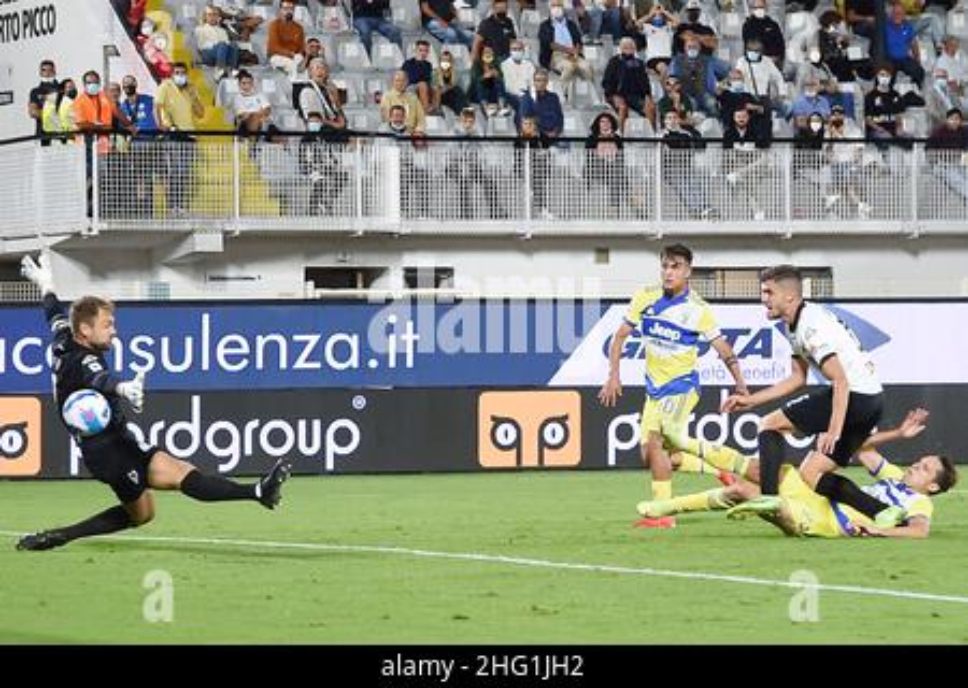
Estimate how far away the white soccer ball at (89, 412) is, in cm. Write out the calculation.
Endpoints: (61, 412), (112, 412)
Actual size ≈ 31.5 cm
Size in the image = 112 − 61 = 51 px
Focal length ≈ 2730 px
Depth = focal length × actual size / size in the image = 2730 × 31.5 / 51 = 1686.2 cm
